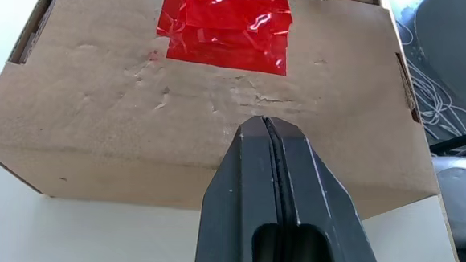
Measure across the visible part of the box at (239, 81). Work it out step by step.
Physical size ~ 15.5 cm
Endpoints: (8, 61), (413, 97)
Size in pixels = sqrt((413 - 8)**2 + (97 - 61)**2) = 407 px
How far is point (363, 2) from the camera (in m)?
0.165
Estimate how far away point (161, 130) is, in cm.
10.3
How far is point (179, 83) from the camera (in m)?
0.113
